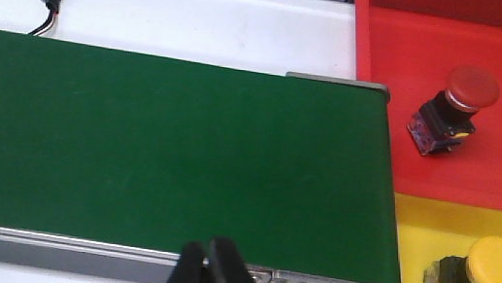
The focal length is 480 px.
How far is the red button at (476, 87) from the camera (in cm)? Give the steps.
Real size: about 3.6 cm
Edges: (448, 87), (497, 87)
Apparent size = 497 - 448 = 49 px
Distance = focal length * real size / apparent size = 480 * 3.6 / 49 = 35.3 cm
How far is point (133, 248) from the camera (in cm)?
28.3
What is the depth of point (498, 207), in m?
0.355
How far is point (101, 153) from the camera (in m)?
0.312
